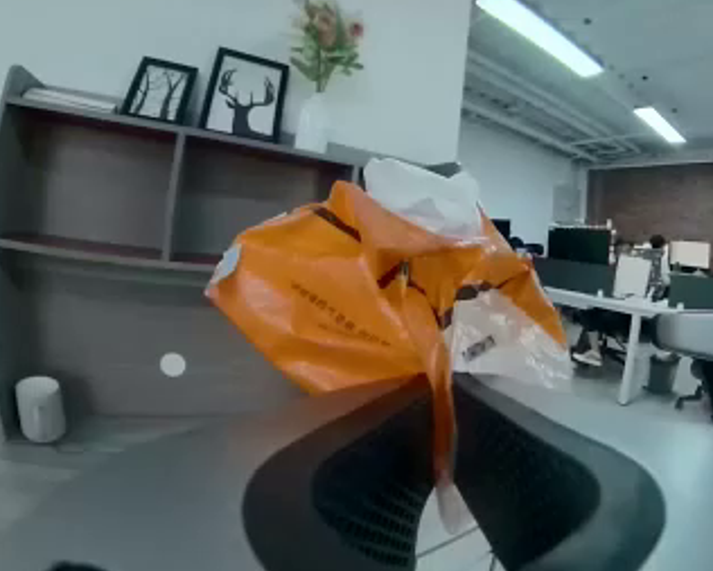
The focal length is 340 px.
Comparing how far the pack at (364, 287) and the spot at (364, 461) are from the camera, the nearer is the spot at (364, 461).
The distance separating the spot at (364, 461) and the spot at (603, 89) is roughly 4244 mm.
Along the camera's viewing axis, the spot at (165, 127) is 497 mm out.
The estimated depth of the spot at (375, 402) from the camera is 98 mm.
